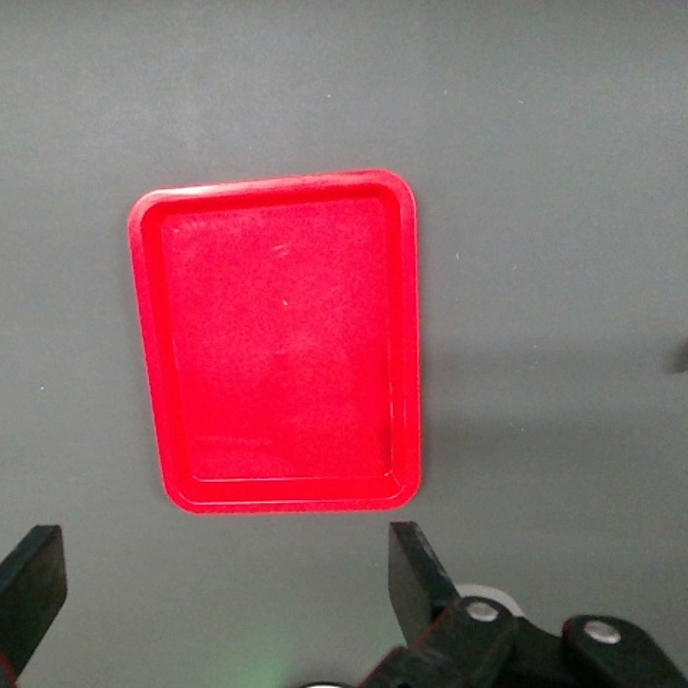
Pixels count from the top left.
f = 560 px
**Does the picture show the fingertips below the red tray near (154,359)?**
yes

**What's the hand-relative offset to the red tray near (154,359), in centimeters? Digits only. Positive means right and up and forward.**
(-10.2, 1.8, 40.3)

